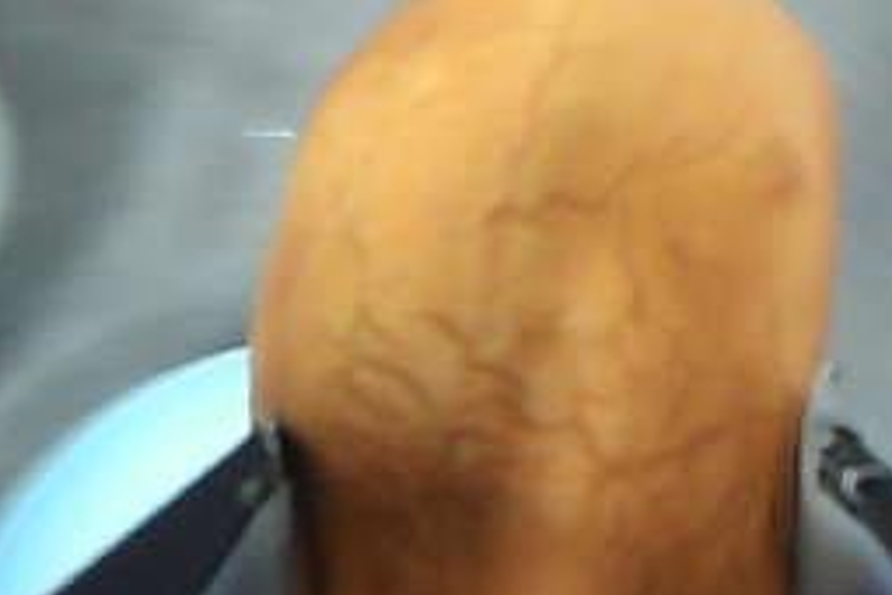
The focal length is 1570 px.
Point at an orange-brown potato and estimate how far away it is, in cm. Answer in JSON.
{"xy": [547, 288], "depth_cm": 11.7}
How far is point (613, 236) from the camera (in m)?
0.119
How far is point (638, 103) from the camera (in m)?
0.124
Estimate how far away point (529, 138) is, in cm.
12.2
